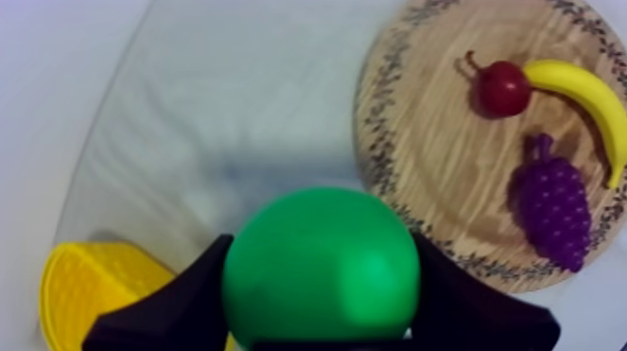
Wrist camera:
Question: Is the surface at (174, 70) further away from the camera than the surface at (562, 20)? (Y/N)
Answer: Y

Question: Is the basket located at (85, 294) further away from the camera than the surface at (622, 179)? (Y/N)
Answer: Y

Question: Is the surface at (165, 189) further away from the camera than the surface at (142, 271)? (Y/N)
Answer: Y

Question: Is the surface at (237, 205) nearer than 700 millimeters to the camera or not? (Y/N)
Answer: Y

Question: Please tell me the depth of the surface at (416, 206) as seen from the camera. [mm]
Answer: 334

